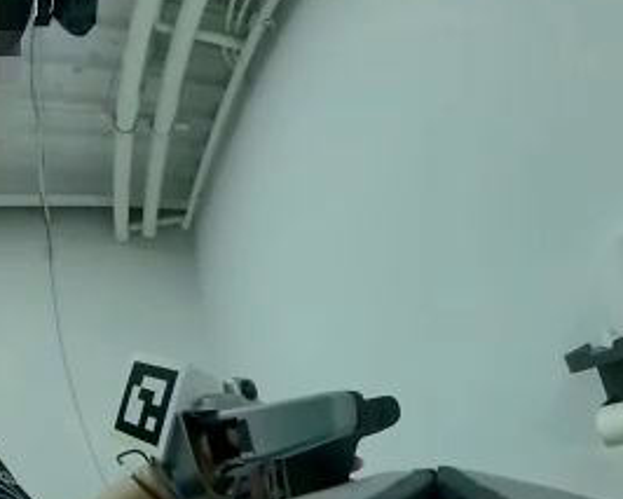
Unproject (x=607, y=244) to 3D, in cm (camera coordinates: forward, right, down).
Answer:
(32.3, 34.5, -1.6)

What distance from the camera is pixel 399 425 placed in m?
0.661

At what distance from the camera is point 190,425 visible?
0.728 feet

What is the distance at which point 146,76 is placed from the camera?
1.712 metres

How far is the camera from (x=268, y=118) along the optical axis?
53.93 inches

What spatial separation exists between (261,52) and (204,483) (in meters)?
1.681

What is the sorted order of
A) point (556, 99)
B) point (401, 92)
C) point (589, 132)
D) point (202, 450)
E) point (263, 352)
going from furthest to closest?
point (263, 352), point (401, 92), point (556, 99), point (589, 132), point (202, 450)

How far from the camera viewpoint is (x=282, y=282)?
118.6cm

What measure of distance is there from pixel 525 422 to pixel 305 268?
735 millimetres

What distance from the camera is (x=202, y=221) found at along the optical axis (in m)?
2.357

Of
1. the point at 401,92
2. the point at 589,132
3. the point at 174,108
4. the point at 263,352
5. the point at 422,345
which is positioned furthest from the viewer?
the point at 174,108

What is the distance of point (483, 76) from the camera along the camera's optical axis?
0.511 m

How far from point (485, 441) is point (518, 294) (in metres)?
0.255

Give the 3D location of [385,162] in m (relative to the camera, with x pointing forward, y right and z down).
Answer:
(0.728, 0.146, -0.183)

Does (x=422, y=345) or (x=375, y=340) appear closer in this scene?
(x=422, y=345)

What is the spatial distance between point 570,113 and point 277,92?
110.9 centimetres

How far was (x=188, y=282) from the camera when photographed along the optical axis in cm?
246.6

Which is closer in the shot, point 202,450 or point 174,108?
point 202,450

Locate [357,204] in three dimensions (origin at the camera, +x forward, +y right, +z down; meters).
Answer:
(0.814, 0.100, -0.102)

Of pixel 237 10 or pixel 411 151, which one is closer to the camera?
pixel 411 151

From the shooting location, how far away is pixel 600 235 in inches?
13.09

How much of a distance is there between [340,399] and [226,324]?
5.713ft

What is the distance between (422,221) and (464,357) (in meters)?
0.256
